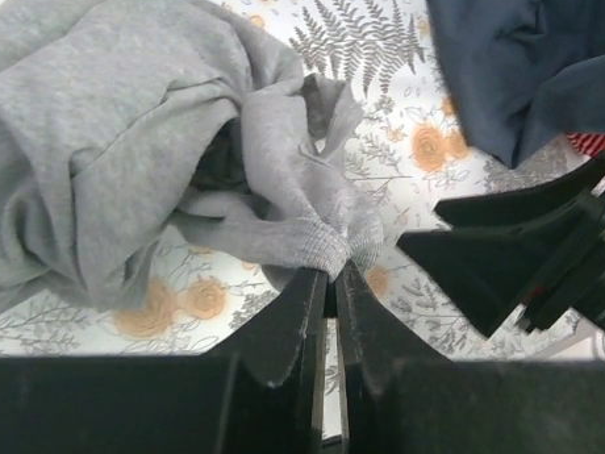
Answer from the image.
From where the picture was taken, the spot at (397, 146) is about 46.1 cm away.
Relative to the camera, the spot at (446, 23) sits at a depth of 48.6 cm.
The spot at (571, 207) lies at roughly 24.8 cm from the camera.
The camera is separated from the spot at (591, 71) by 43.5 cm.
From where the picture was taken, the spot at (530, 353) is about 53.1 cm away.
The range from the camera to the spot at (530, 271) is 27.6 cm.
The spot at (464, 26) sits 48.3 cm from the camera.
The straight-line distance between the spot at (397, 146) and the spot at (530, 353) is 26.6 cm.
